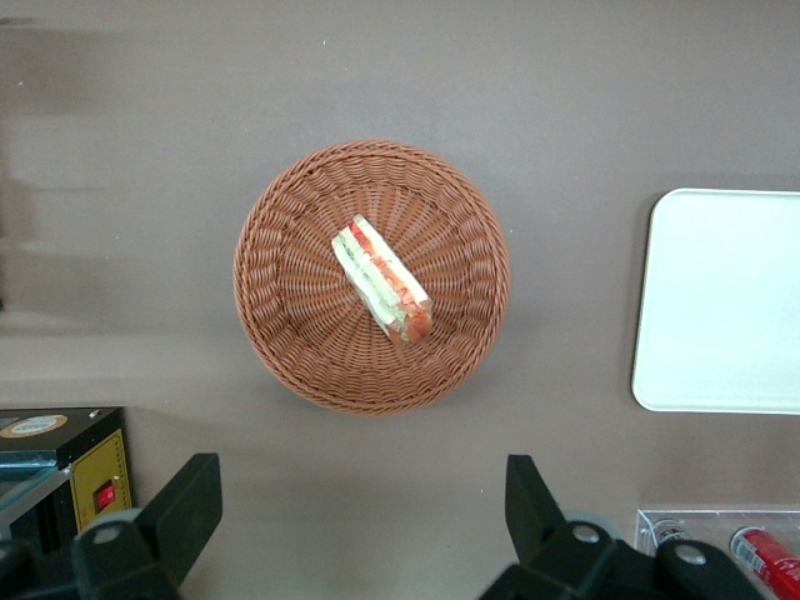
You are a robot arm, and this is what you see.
The sandwich at (380, 280) and the cream tray at (724, 301): which is further from the camera?
cream tray

I need the width of the round reddish-brown basket at (288, 336). Measure in inches.
11.4

